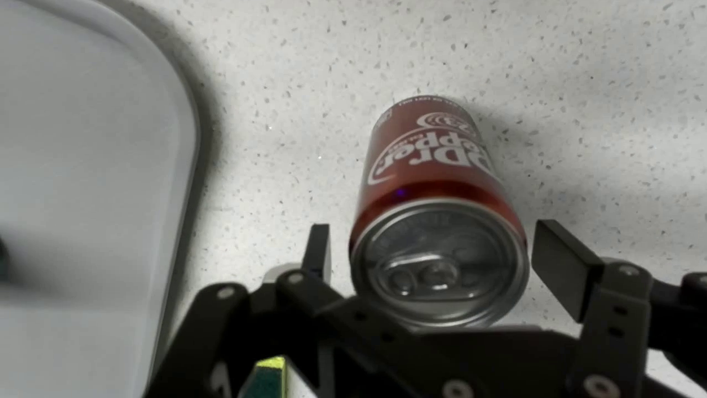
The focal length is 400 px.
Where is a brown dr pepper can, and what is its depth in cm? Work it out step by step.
Position in the image: (438, 247)
Opposite edges: (356, 214), (511, 207)
Size in pixels = √((511 - 356)² + (214 - 207)²) = 155 px
Physical size ≈ 4.8 cm
Distance = focal length × physical size / size in pixels = 400 × 4.8 / 155 = 12.4 cm
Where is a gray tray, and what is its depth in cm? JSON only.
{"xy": [99, 130], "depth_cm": 22.5}
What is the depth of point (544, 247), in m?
0.15
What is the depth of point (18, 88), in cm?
21.7
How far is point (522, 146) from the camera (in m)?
0.21
